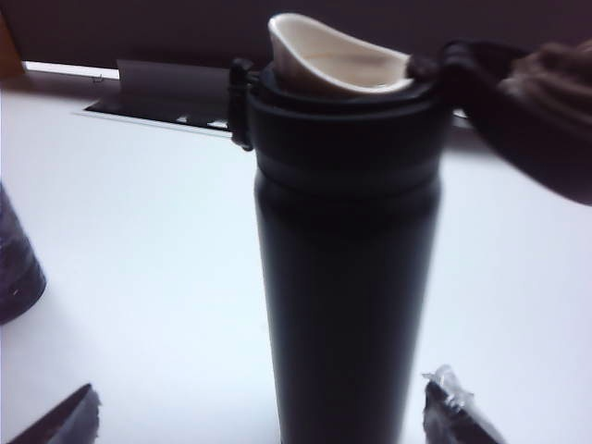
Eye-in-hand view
(1) Depth of pixel (188, 92) from the viewer? No need to be exact.
Solution: 67 cm
(2) Depth of the thermos at pixel (347, 268) from the viewer? No need to be exact.
Solution: 13 cm
(3) Depth of pixel (536, 333) from the viewer? No need to be exact.
Solution: 29 cm
(4) Depth of pixel (289, 180) from the viewer? No need to be exact.
Solution: 12 cm
(5) Depth of pixel (43, 62) from the viewer? No need to be exact.
Solution: 82 cm
